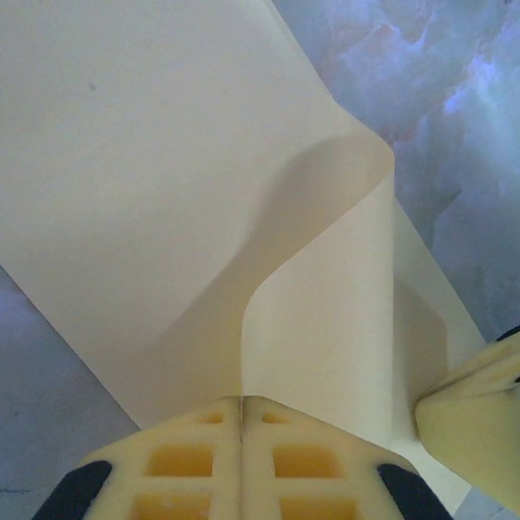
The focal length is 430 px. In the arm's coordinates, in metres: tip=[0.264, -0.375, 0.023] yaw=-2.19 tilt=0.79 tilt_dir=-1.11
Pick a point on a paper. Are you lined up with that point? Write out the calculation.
Paper: at (148, 157)
Spot straight below the gripper: (227, 388)
Error right in the image ≈ -0.022 m
Error up in the image ≈ 0.055 m
Image right, in the arm's axes = (cos(yaw), sin(yaw)) = (cos(-2.19), sin(-2.19)) = (-0.580, -0.814)
Image up, in the arm's axes = (-sin(yaw), cos(yaw)) = (0.814, -0.580)
Move = error right × image right + error up × image up = -0.022 × (-0.580, -0.814) + 0.055 × (0.814, -0.580) = (0.058, -0.014) m
Target = tip + move = (0.264, -0.375) + (0.058, -0.014) = (0.322, -0.389) m
Length of the move = √(0.058² + (-0.014)²) = 0.060 m
Lined up (within 0.02 m)? 0.060 ≥ 0.02, so no
